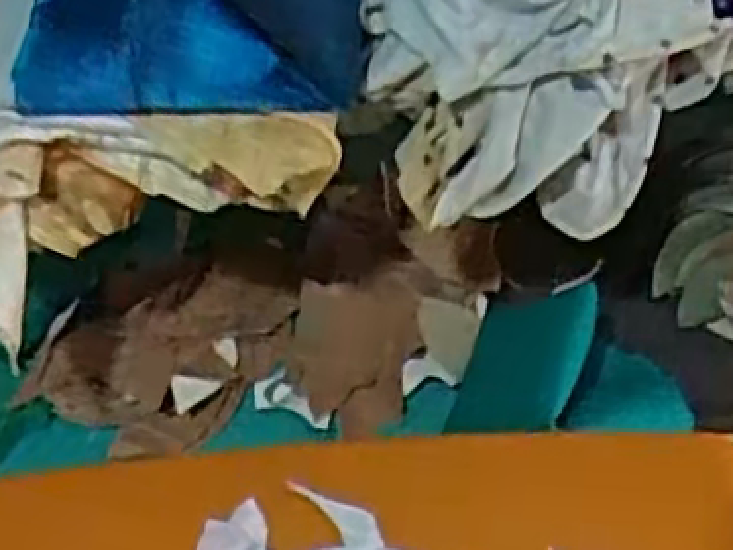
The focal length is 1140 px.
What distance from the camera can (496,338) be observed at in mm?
773

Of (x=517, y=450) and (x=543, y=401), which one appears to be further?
(x=543, y=401)

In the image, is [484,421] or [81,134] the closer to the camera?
[81,134]

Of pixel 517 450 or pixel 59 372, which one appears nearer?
pixel 517 450

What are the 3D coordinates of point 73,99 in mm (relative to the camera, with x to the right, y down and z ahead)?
(-149, -91, 602)

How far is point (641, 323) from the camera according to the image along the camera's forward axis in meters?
0.800

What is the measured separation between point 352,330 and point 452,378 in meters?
0.086

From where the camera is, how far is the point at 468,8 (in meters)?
0.571

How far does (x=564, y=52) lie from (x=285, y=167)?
6.17 inches

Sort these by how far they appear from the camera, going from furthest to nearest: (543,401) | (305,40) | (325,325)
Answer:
(325,325), (543,401), (305,40)

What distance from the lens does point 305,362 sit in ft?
2.798

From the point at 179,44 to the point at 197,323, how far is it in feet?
0.954

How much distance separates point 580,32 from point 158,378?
410 millimetres

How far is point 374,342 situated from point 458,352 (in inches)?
2.40

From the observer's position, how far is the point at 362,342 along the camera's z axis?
2.722ft

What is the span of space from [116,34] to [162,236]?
0.291m

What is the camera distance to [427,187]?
2.086 feet

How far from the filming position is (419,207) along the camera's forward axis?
2.126 feet

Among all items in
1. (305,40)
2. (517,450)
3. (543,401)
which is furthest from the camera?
(543,401)

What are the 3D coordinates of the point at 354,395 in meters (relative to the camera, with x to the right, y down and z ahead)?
(-0.007, 0.083, 0.804)

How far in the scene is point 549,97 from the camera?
588 mm

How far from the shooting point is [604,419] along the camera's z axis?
769mm

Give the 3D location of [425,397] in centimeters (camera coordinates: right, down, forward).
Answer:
(4.1, 8.5, 80.0)
